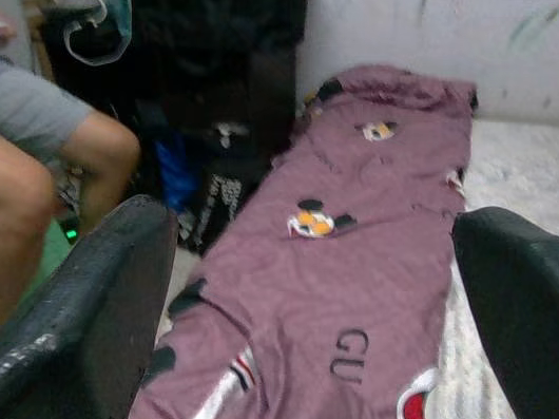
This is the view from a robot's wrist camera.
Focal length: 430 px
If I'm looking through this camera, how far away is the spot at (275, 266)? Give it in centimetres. 71.5 centimetres.
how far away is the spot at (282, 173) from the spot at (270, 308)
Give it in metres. 0.438 metres.
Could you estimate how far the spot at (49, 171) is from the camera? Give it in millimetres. 814 millimetres.
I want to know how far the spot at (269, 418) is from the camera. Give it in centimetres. 43.0 centimetres.
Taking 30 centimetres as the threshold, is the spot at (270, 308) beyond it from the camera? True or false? True.
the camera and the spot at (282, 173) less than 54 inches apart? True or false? True.
